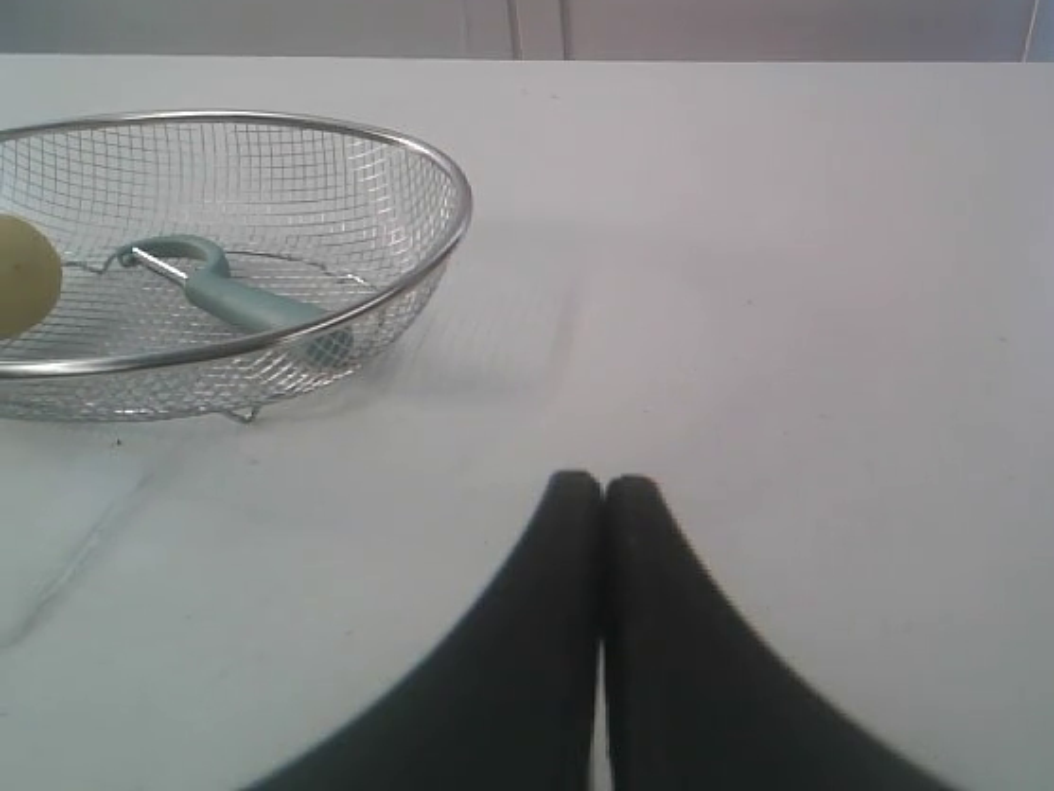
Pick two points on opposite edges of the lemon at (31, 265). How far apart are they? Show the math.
True size ≈ 4.6 cm
Edge pixels: (31, 226), (31, 326)
Size in the image = 326 − 226 = 100 px
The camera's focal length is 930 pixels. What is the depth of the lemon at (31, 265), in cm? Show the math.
Depth = focal length × true size ÷ size in the image = 930 × 4.6 ÷ 100 = 42.8 cm
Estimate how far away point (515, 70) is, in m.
0.691
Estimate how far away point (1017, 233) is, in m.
0.468
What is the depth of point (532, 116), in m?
0.621
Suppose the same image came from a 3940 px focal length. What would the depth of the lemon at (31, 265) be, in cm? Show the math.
Depth = focal length × true size ÷ size in the image = 3940 × 4.6 ÷ 100 = 181.2 cm
